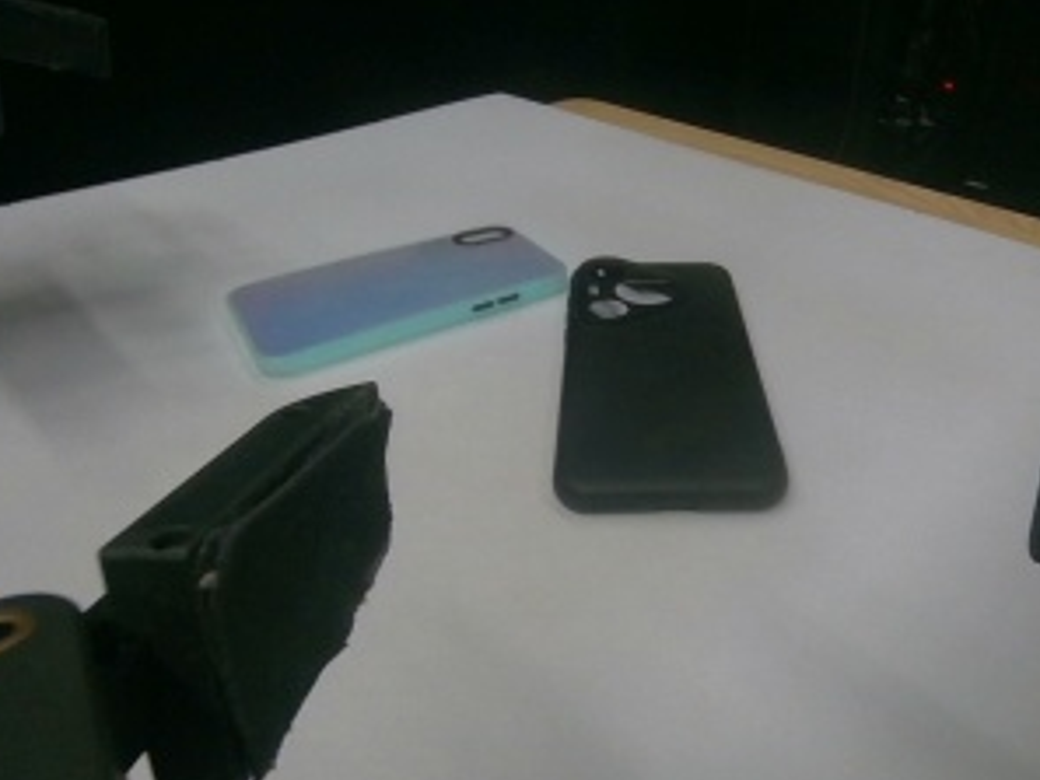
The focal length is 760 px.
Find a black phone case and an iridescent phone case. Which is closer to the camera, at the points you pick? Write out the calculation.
Black phone case: at (663, 386), depth ≈ 28.8 cm
Iridescent phone case: at (390, 292), depth ≈ 35.6 cm
Depths: 28.8 < 35.6
Answer: black phone case
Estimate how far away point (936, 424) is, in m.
0.287
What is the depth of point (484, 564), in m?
0.229
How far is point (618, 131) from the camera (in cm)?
58.8
